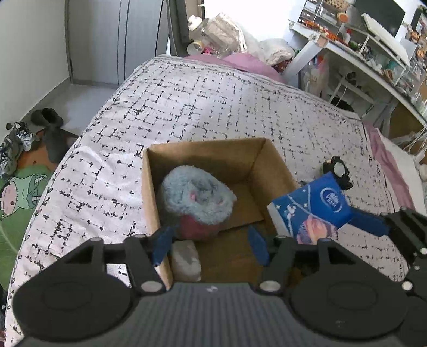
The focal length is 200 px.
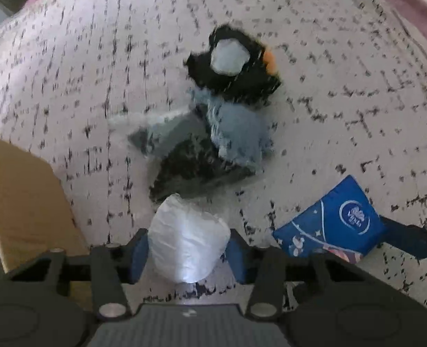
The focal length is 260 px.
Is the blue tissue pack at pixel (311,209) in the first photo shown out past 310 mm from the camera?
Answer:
No.
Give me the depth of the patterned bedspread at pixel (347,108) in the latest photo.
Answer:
199 mm.
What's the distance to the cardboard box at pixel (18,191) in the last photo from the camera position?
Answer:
125 mm.
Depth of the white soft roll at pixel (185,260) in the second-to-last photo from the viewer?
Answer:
192 mm.
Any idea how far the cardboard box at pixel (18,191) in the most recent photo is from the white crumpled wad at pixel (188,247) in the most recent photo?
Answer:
110 mm.
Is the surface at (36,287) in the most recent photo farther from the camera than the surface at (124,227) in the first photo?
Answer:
No.
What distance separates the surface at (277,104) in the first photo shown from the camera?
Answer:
523 mm.
